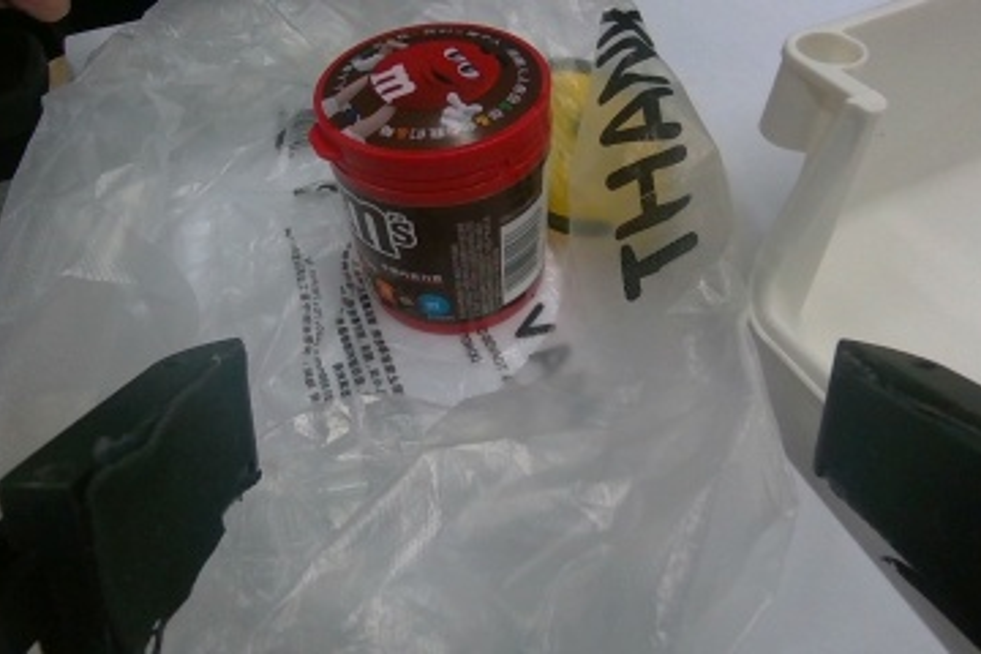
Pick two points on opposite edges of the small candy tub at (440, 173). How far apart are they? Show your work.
Real span: about 5.5 cm
Opposite edges: (339, 181), (543, 181)
Span in the image = 543 - 339 = 204 px
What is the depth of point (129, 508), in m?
0.058
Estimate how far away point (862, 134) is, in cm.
13.3
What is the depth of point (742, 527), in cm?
11.2
